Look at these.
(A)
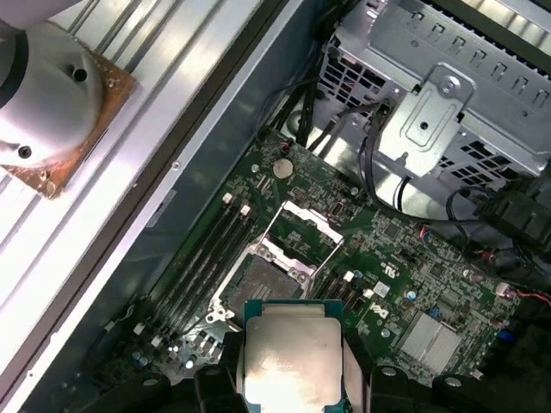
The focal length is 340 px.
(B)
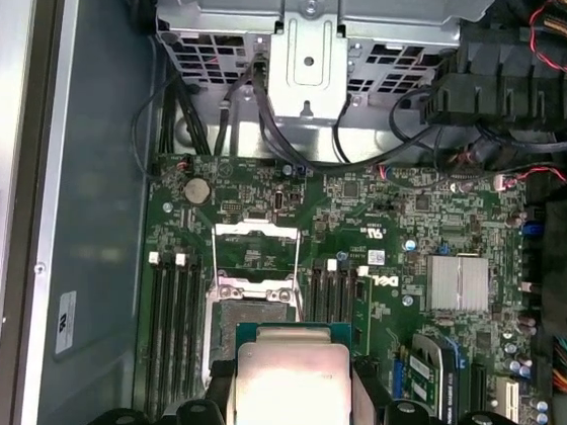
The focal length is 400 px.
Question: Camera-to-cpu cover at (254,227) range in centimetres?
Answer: Approximately 32.1 cm.

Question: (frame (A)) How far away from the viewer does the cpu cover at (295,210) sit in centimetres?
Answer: Approximately 29.2 cm.

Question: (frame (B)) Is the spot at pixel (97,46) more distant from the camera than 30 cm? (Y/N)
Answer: N.

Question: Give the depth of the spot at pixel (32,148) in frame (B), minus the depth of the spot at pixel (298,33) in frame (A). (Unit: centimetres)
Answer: -9.5 cm.

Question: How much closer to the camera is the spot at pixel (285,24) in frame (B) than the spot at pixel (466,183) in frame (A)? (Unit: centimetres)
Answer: 9.5 cm.

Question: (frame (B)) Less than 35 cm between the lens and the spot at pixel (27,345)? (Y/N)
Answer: Y.

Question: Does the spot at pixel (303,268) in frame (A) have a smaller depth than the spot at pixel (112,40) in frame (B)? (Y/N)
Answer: N.

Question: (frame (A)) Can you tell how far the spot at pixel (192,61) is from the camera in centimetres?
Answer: Approximately 37.3 cm.

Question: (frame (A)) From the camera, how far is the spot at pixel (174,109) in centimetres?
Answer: Approximately 37.0 cm.

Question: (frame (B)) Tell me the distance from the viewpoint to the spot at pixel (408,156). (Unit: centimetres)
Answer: Approximately 34.1 cm.

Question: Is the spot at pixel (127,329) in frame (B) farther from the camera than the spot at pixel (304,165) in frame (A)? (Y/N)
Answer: N.

